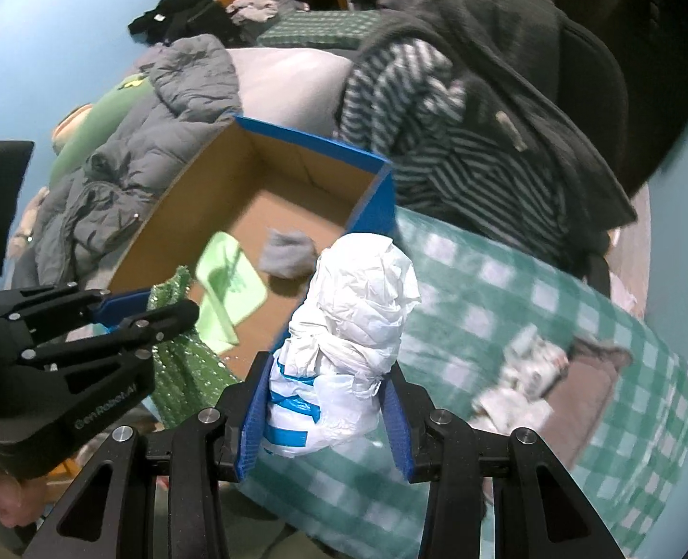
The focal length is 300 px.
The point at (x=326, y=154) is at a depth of 291 millimetres.
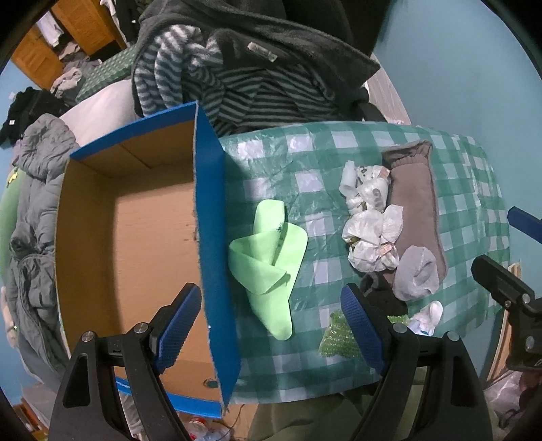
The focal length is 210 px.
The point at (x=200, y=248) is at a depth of 150 millimetres.
